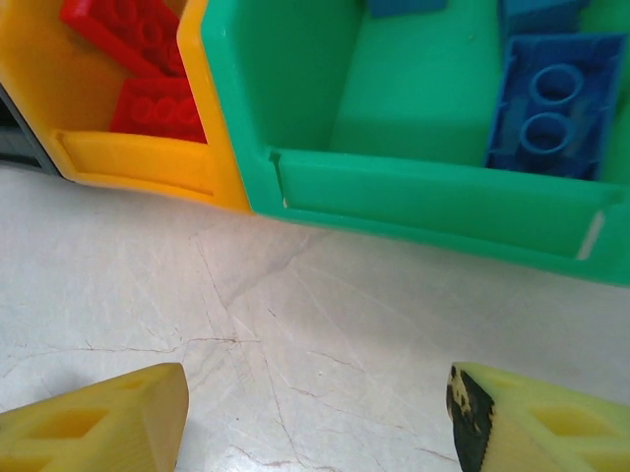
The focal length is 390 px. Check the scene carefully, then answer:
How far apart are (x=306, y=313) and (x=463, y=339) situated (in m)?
0.063

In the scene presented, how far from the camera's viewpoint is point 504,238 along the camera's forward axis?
0.107 metres

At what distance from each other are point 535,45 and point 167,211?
0.180m

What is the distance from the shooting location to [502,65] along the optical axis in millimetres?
146

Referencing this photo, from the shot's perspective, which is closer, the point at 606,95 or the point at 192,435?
the point at 606,95

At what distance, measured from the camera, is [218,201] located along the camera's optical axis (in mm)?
152

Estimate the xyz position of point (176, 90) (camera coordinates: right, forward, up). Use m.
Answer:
(-0.065, 0.188, 0.072)

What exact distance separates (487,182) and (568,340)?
0.065 meters

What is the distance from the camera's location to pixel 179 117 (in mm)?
184

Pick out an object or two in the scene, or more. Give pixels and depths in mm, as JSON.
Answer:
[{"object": "green bin", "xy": [433, 202], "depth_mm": 111}]

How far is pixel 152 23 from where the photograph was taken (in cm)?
18.6

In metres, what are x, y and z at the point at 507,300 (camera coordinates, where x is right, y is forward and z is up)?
(0.069, 0.134, -0.022)

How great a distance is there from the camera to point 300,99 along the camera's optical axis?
14.0cm

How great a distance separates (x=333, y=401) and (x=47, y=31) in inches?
8.12

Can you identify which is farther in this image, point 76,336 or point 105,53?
point 76,336

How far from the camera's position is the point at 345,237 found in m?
0.164

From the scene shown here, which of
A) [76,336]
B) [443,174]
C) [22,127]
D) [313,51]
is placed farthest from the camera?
[76,336]

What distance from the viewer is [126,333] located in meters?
0.205
